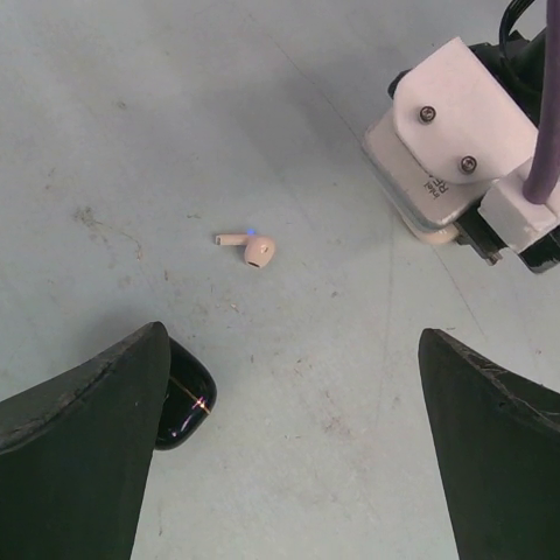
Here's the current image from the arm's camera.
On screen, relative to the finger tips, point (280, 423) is lower.
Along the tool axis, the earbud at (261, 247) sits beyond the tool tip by 105 millimeters.
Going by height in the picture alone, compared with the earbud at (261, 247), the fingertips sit lower.
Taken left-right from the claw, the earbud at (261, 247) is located 16 millimeters left.
